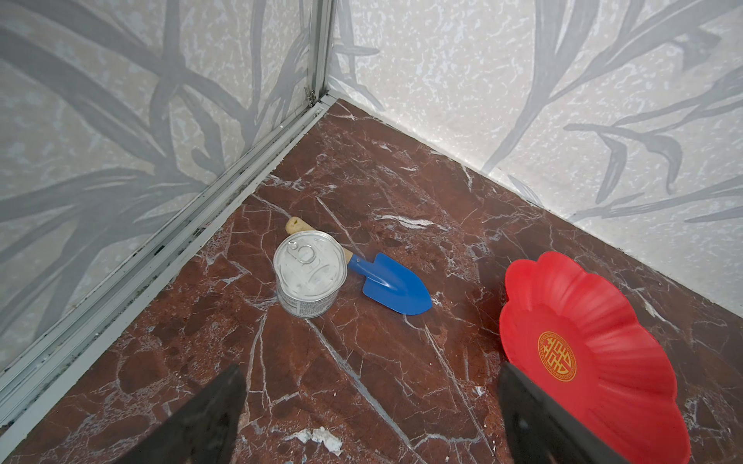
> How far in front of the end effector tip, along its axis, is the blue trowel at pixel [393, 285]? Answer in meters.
Around 0.216 m.
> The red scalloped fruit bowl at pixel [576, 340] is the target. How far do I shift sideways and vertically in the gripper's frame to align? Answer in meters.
Right by 0.307 m, then down by 0.219 m.
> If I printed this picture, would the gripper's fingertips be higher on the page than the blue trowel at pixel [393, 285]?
No.
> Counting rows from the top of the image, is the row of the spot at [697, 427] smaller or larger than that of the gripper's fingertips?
Larger.
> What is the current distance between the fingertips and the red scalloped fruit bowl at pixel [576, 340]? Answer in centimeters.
Around 43.1 cm.
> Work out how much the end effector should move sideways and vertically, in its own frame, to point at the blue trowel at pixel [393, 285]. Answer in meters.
Right by 0.034 m, then down by 0.127 m.
